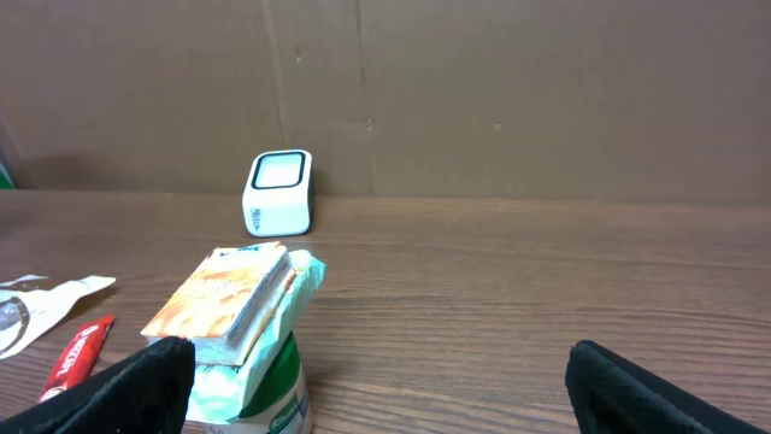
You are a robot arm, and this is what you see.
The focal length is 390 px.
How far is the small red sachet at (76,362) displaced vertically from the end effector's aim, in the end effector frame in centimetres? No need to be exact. 19cm down
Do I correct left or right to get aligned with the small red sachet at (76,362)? left
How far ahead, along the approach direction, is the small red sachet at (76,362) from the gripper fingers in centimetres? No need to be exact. ~18cm
